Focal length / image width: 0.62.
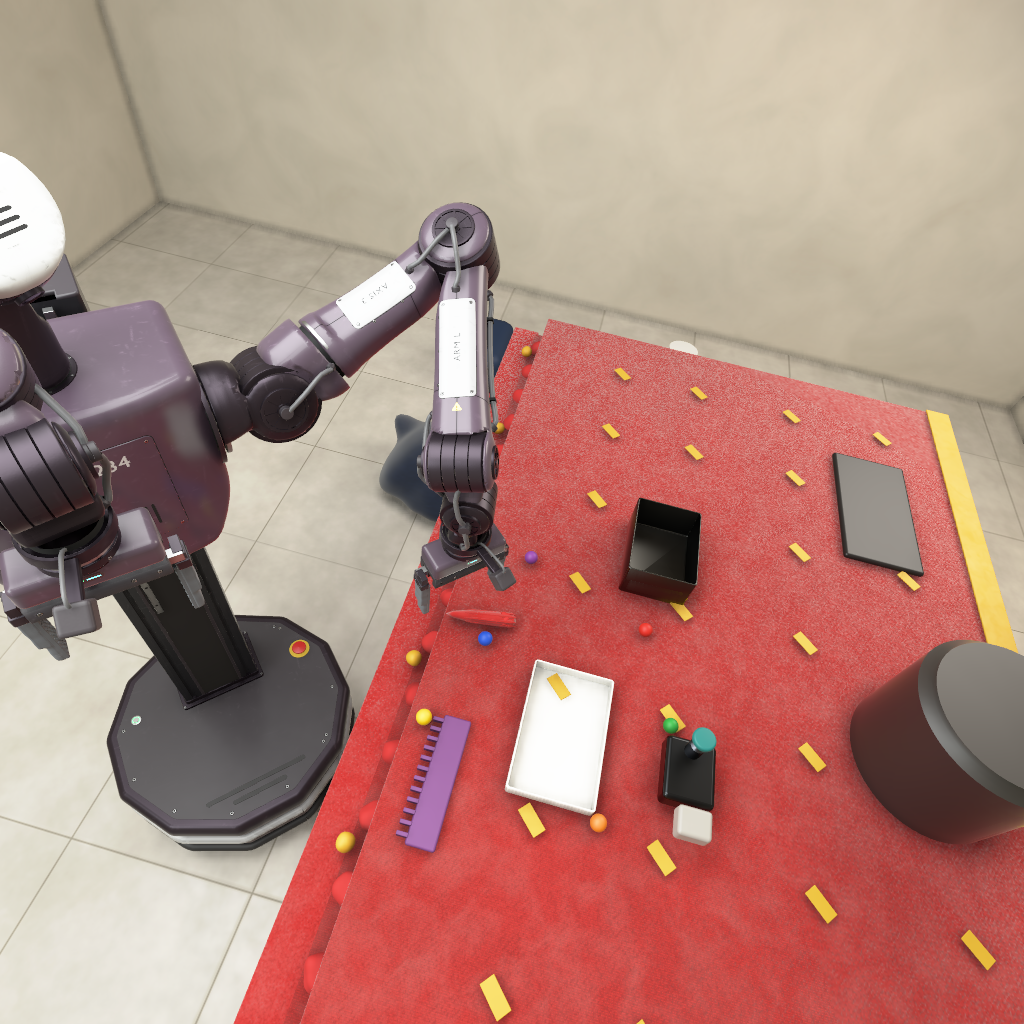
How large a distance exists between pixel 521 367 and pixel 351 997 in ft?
4.518

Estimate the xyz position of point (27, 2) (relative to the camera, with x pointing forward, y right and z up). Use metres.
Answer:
(2.335, -1.750, 1.841)

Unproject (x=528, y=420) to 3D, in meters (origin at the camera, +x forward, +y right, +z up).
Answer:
(1.523, 0.039, 0.216)

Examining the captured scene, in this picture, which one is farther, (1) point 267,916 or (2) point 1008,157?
(2) point 1008,157

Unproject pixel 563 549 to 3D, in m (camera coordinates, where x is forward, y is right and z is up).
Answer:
(1.302, 0.104, -0.076)

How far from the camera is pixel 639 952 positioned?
35.08 inches

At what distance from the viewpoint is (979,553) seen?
4.669 feet

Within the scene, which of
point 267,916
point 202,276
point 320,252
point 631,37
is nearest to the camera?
point 267,916

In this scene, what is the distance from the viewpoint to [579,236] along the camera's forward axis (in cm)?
288.4

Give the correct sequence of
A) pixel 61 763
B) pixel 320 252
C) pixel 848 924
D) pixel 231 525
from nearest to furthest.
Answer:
pixel 848 924, pixel 61 763, pixel 231 525, pixel 320 252

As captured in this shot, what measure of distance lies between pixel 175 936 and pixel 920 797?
152.0 cm

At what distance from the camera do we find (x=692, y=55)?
229.4 cm

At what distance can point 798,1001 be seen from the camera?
34.57 inches

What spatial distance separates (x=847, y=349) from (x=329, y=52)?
2.550 m

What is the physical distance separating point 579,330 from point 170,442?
1265 mm

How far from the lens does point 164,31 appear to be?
104.15 inches

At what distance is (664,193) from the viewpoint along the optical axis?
266.4 centimetres

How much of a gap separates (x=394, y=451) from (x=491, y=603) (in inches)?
44.30

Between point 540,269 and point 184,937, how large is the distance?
2.775m

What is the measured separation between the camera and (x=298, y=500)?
7.229 ft

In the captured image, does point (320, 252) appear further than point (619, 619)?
Yes

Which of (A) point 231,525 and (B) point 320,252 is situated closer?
(A) point 231,525

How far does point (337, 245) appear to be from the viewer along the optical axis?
10.491ft
